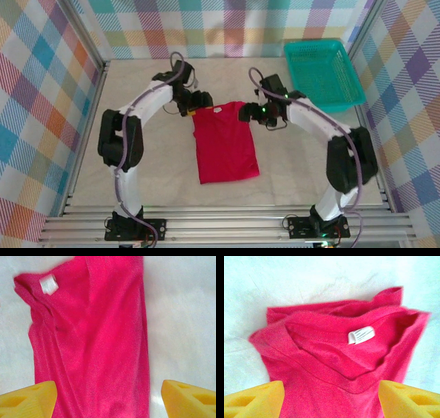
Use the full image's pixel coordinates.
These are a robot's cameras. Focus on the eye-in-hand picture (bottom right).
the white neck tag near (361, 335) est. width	1.5cm
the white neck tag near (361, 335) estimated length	3.3cm
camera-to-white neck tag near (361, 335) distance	14.7cm
